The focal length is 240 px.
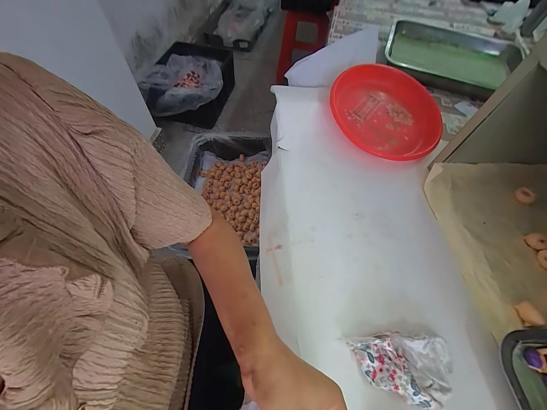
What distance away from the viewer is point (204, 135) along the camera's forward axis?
100.5cm

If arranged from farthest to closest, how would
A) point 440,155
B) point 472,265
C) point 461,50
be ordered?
point 461,50, point 440,155, point 472,265

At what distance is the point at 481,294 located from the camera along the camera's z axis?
339 millimetres

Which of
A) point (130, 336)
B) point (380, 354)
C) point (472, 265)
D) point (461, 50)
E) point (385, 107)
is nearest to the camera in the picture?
point (130, 336)

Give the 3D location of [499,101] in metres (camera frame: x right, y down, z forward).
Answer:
(0.310, -0.142, 0.323)

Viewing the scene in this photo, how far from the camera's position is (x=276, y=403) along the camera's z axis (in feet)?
0.636

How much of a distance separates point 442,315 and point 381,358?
118mm

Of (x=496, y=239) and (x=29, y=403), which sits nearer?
(x=29, y=403)

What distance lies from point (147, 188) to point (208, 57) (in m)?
1.867

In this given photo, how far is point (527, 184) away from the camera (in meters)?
0.420

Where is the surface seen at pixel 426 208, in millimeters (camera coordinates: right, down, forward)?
(266, 7, 409)

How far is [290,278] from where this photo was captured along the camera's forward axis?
34.7 cm

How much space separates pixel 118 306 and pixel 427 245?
16.34 inches

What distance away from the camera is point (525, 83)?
302 millimetres

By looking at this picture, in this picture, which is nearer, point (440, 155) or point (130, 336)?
point (130, 336)

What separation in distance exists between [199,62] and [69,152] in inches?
78.87

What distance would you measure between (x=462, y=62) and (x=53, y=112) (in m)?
0.936

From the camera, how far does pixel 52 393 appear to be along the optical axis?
137 millimetres

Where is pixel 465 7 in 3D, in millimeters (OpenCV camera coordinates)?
(688, -709, 846)

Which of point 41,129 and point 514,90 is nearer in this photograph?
point 41,129

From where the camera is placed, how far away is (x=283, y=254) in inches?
14.43

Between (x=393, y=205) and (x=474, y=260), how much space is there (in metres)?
0.139

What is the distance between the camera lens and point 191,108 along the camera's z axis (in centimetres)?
138.8
